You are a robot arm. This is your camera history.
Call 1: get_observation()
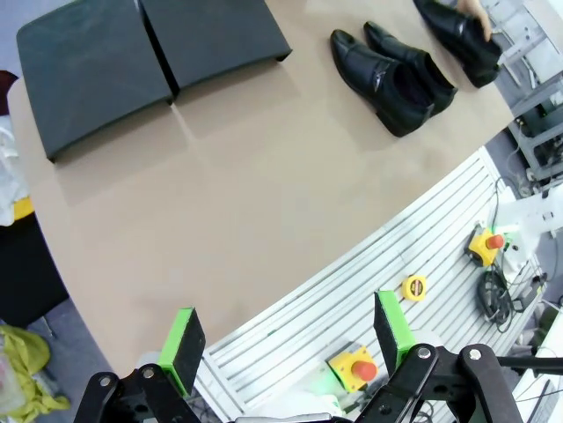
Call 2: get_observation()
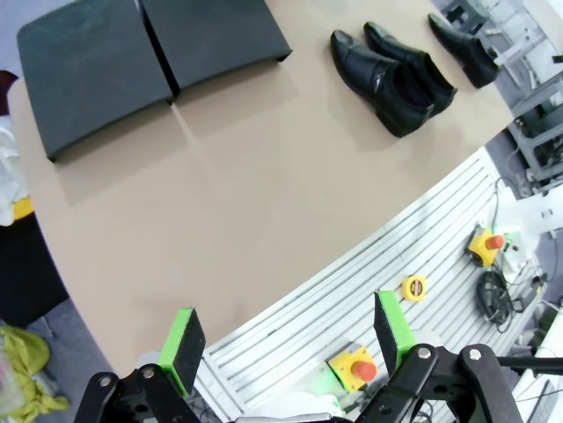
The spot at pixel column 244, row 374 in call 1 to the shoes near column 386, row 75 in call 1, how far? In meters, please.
0.634 metres
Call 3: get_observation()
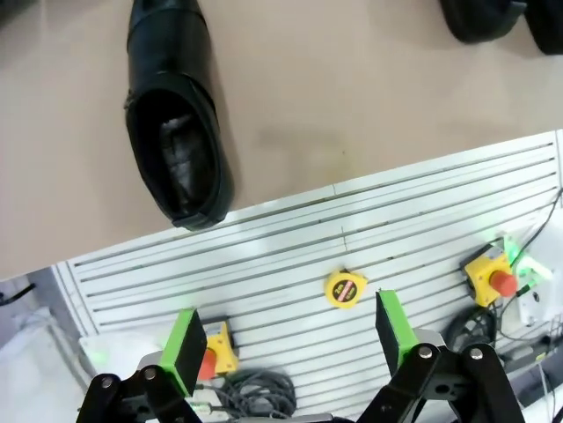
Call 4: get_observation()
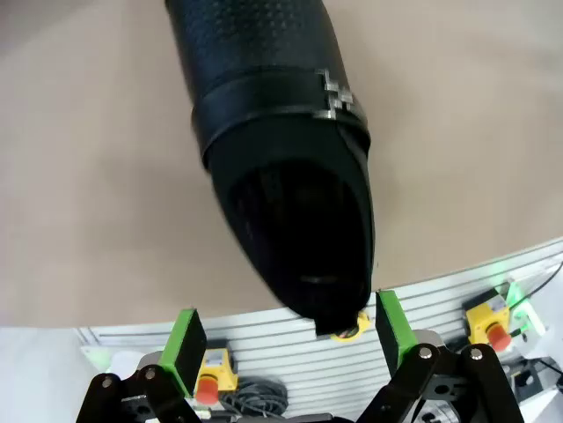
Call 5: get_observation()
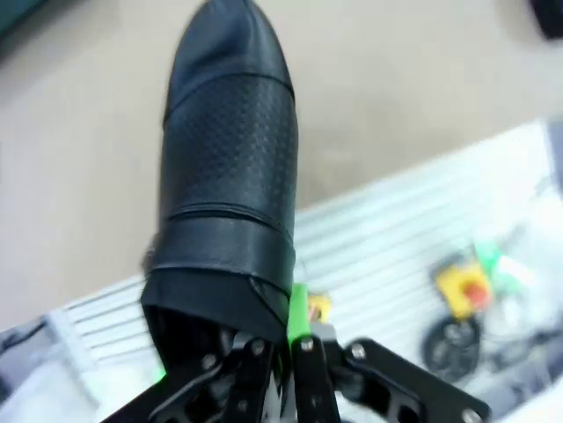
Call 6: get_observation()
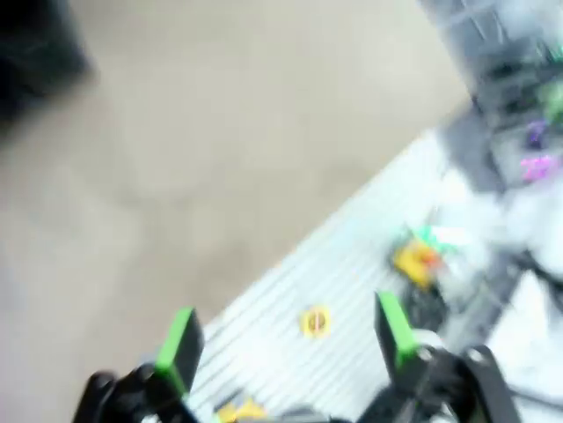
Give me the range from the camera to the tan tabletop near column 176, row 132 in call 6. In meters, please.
0.386 metres
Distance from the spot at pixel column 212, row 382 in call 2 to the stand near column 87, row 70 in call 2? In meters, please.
0.588 metres
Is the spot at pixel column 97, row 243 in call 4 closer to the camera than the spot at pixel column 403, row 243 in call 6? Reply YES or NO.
YES
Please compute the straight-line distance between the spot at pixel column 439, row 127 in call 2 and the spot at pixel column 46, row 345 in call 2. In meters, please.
1.588 metres
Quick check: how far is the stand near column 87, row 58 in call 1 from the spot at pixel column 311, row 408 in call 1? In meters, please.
0.718 metres
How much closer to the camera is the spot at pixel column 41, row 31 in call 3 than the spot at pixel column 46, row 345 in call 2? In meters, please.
0.731 metres
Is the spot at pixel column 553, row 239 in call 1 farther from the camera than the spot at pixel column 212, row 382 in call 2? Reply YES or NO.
YES
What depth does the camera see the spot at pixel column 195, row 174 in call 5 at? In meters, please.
0.134 metres
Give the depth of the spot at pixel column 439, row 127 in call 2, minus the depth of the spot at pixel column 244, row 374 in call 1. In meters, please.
0.098 metres
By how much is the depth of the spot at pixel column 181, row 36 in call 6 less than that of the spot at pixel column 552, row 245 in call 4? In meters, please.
0.061 metres
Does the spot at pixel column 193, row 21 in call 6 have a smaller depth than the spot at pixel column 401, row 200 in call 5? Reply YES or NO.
YES
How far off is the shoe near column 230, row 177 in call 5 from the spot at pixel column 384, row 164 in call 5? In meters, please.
0.248 metres
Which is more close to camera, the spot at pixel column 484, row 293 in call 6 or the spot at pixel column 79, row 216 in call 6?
the spot at pixel column 79, row 216 in call 6
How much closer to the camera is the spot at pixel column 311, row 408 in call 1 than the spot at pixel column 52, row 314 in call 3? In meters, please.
0.783 metres
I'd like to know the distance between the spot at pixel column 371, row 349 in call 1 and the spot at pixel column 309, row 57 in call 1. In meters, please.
0.636 metres
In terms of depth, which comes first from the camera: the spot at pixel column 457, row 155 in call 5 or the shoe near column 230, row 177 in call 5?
the shoe near column 230, row 177 in call 5
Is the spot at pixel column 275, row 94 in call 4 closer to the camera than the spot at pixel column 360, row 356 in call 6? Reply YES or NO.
YES
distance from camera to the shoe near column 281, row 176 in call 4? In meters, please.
0.129 metres
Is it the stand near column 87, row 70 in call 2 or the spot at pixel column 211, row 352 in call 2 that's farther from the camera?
the spot at pixel column 211, row 352 in call 2
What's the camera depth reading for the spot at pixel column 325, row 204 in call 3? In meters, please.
0.478 metres
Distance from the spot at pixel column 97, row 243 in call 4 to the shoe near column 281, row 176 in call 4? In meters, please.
0.205 metres
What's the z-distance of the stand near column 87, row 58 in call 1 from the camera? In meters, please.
0.383 metres
